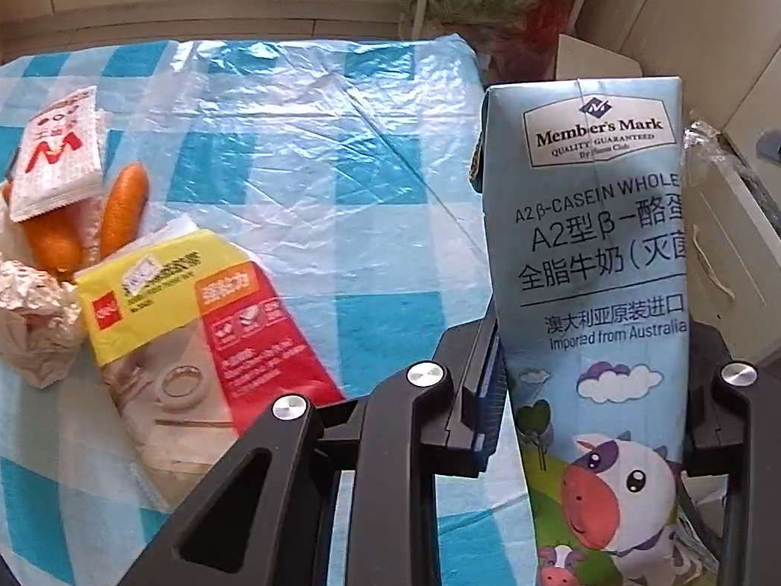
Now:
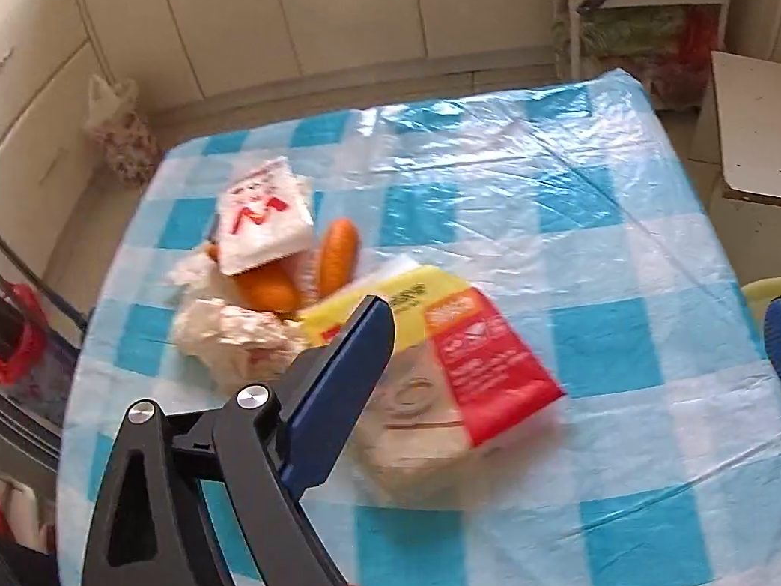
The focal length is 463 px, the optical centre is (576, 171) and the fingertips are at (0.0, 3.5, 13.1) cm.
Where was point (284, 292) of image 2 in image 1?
[68, 247]
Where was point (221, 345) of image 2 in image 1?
out of view
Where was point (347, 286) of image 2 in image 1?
[128, 246]
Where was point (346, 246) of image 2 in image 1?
[133, 197]
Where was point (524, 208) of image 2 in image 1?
[322, 173]
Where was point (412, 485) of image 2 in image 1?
[186, 493]
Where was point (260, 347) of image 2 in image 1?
[34, 313]
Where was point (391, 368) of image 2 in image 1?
[159, 351]
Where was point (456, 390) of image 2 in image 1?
[226, 383]
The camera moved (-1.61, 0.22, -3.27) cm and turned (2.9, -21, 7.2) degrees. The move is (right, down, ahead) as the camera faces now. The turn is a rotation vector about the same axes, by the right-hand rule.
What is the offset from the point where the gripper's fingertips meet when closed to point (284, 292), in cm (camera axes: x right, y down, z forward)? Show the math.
In image 1: (68, 247)
Lens distortion: too large to triangulate
Depth: about 23.2 cm
Right of the camera: about -17.6 cm
Down from the camera: about 7.3 cm
Offset = (right, down, depth) - fingertips = (-17.6, 7.3, 23.2) - (0.0, 3.5, 13.1) = (-17.6, 3.8, 10.1) cm
Between the fingers? no
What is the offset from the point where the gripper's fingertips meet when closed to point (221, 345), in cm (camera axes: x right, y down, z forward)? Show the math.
In image 1: out of view, so can't triangulate
Depth: about 16.5 cm
Right of the camera: about -17.4 cm
Down from the camera: about 8.5 cm
Offset = (right, down, depth) - fingertips = (-17.4, 8.5, 16.5) - (0.0, 3.5, 13.1) = (-17.4, 5.0, 3.4) cm
Between the fingers? no
